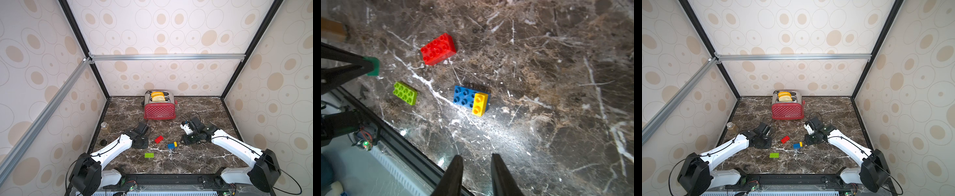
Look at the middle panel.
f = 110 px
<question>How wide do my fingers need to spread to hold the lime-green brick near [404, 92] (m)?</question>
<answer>about 0.035m</answer>
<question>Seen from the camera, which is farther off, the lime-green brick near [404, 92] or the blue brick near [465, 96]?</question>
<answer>the lime-green brick</answer>
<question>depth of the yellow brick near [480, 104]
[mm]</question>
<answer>about 166mm</answer>
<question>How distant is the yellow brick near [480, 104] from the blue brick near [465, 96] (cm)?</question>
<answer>about 4.0cm</answer>
